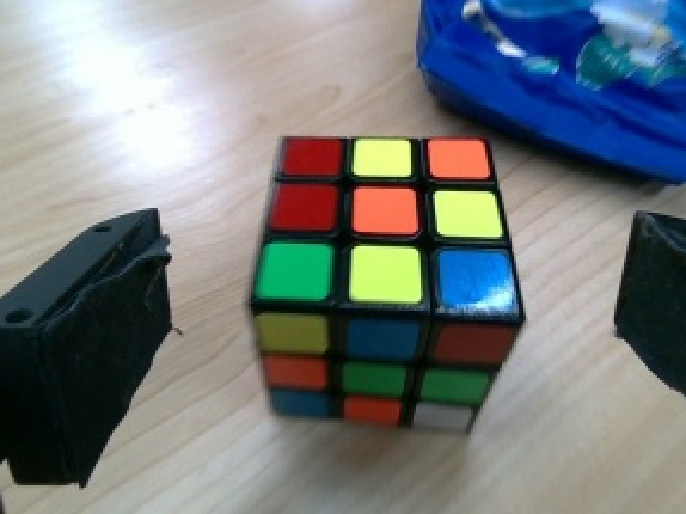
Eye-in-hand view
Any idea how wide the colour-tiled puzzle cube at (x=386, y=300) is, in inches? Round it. 2 in
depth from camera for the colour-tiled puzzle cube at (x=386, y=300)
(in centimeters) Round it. 10 cm
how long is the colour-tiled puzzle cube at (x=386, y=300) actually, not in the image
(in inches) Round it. 3 in
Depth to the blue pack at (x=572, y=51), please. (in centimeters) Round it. 22 cm
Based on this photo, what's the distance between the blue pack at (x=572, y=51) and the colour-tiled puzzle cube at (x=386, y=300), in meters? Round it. 0.17 m
